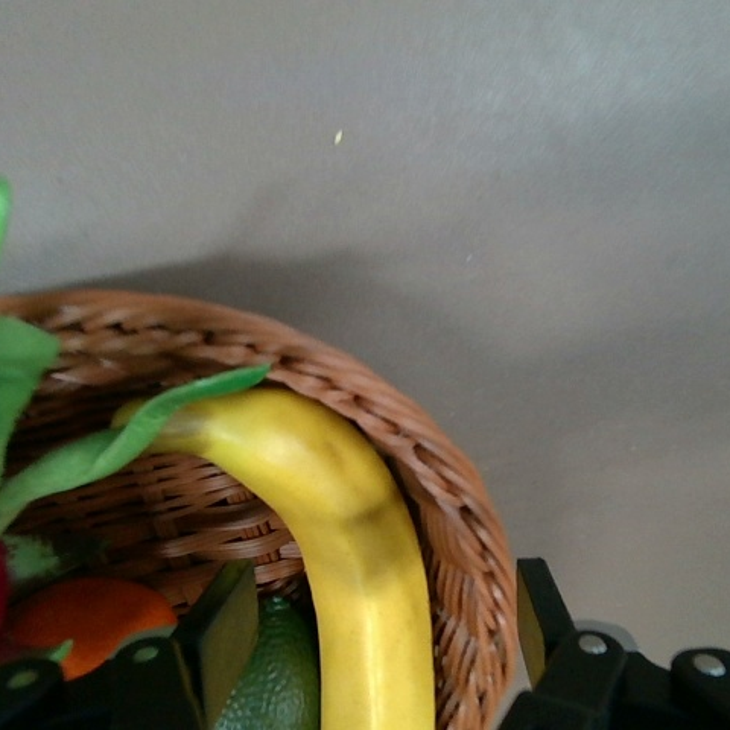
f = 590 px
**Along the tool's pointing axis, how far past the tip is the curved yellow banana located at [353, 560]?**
34 millimeters from the fingertips.

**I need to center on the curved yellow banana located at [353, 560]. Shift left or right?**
Left, that's it.

